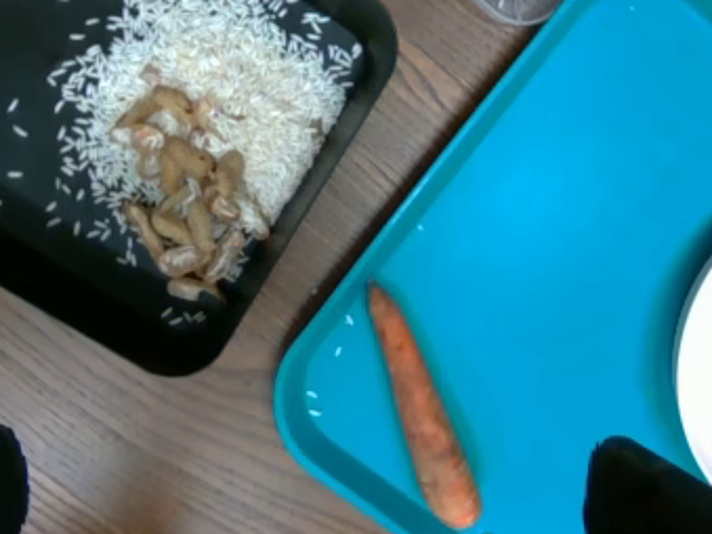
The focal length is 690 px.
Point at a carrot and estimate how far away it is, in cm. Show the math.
Position in the image: (429, 438)
Opposite edges: (370, 291), (463, 526)
Apparent size = √((463 − 370)² + (526 − 291)²) = 253 px
Real size ≈ 12.0 cm
Distance = focal length × real size / apparent size = 690 × 12.0 / 253 = 32.7 cm
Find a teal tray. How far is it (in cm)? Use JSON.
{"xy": [668, 112], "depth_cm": 32.8}
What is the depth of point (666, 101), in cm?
32.7
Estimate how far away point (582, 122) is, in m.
0.328
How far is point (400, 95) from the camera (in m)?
0.326
